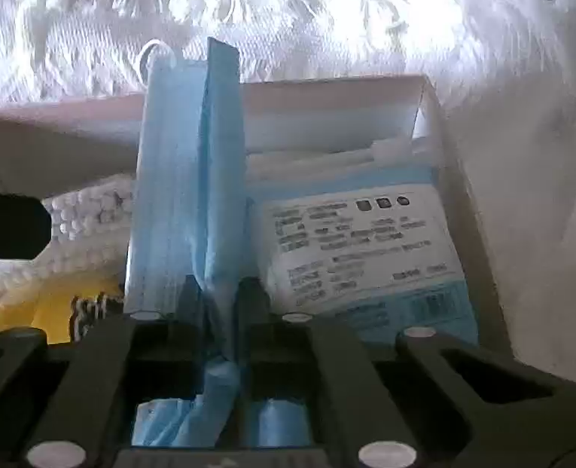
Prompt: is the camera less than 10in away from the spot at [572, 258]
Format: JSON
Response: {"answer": true}

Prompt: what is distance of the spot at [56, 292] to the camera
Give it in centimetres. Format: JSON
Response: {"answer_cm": 16.0}

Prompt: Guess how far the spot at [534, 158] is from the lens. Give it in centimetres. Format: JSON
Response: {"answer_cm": 22.7}

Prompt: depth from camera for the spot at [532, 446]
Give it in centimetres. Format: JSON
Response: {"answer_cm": 6.2}

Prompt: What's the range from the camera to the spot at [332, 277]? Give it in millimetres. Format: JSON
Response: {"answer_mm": 140}

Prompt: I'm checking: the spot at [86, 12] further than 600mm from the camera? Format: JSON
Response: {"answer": false}

